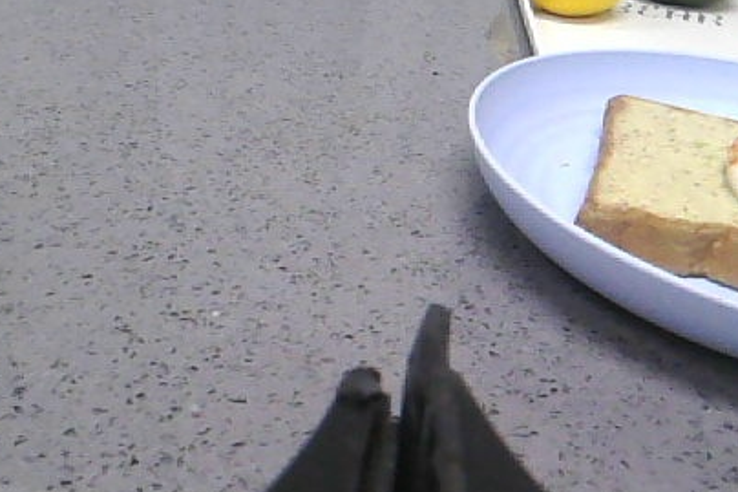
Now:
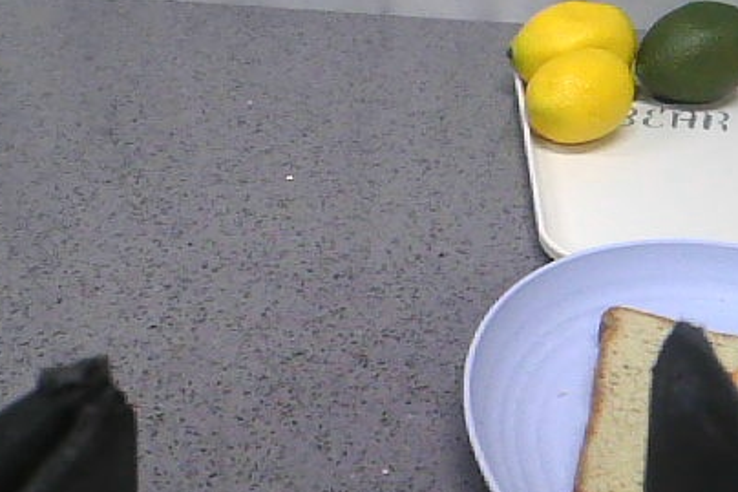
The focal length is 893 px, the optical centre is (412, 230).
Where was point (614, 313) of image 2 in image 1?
[620, 99]
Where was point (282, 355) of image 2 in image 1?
[267, 118]
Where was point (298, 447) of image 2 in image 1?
[283, 179]
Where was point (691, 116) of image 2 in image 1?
[685, 14]
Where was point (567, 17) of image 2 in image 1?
out of view
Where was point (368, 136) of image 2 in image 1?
out of view
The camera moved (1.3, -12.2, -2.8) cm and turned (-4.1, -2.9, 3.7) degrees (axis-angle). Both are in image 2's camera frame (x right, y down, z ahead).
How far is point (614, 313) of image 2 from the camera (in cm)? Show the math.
Same point in image 1: (620, 99)
Lens distortion: small
Corrected for the turn = (620, 99) rotated by (4.1, 2.9, -3.7) degrees = (660, 16)
Disparity in y = 16 − 313 = -297 px
Pixels from centre = 16 − 230 = -214 px
Depth = (focal length × move down − pixels from centre × move ahead) ÷ disparity = (893 × (-12.2) − (-214) × (-2.8)) ÷ (-297) = (-10894.6 − 599.2) ÷ (-297) = -11493.8 ÷ (-297) = 38.7 cm
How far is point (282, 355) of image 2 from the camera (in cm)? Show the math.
Same point in image 1: (267, 118)
Lens distortion: small
Corrected for the turn = (267, 118) rotated by (4.1, 2.9, -3.7) degrees = (303, 62)
Disparity in y = 62 − 355 = -293 px
Pixels from centre = 62 − 230 = -168 px
Depth = (focal length × move down − pixels from centre × move ahead) ÷ disparity = (893 × (-12.2) − (-168) × (-2.8)) ÷ (-293) = (-10894.6 − 470.4) ÷ (-293) = -11365 ÷ (-293) = 38.8 cm
